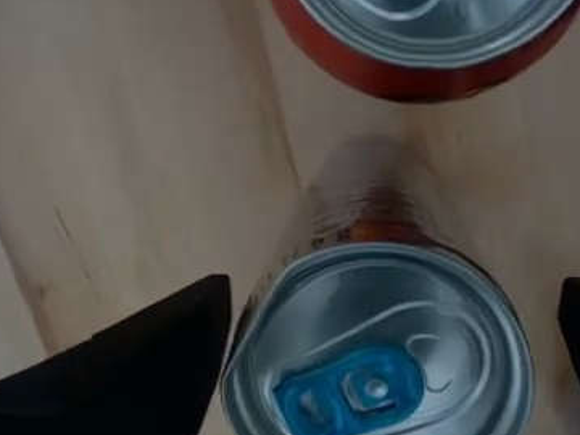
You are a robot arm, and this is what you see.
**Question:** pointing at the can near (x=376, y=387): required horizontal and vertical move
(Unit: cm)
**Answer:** 0.6 centimetres to the left, 0.1 centimetres down.

